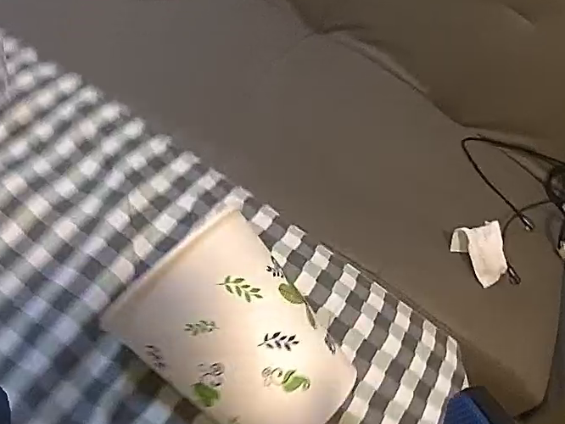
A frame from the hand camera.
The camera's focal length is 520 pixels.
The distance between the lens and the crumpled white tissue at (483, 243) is 62.1 centimetres.
